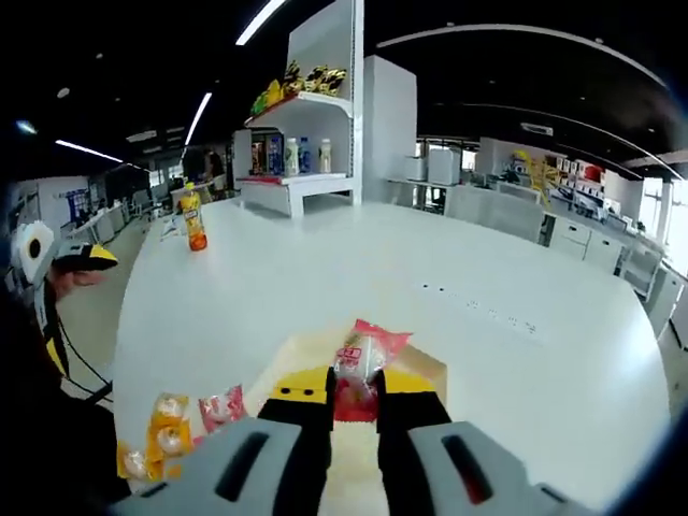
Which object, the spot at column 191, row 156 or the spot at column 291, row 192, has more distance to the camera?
The spot at column 191, row 156.
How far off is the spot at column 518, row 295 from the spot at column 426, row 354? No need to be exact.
31 cm or so.
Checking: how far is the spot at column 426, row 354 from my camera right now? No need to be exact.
The depth is 24 cm.
